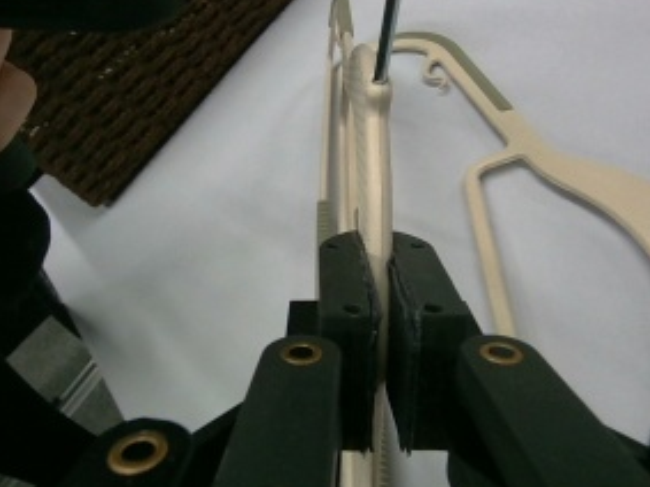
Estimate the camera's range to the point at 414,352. roughly 8.0 centimeters
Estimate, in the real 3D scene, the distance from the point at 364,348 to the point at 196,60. roughly 35.3 centimeters
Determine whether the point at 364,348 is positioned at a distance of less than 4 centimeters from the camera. no
